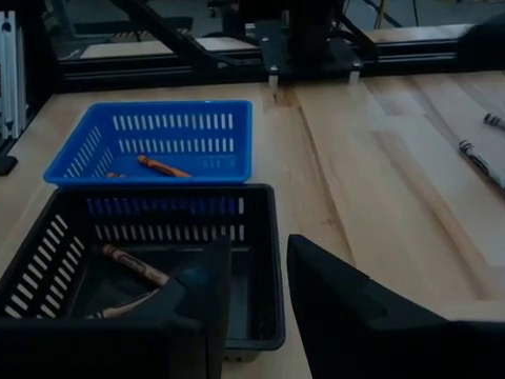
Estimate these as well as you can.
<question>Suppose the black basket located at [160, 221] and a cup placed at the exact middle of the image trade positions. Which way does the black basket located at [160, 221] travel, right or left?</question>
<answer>right</answer>
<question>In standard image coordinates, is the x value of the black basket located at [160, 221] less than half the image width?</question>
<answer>yes</answer>
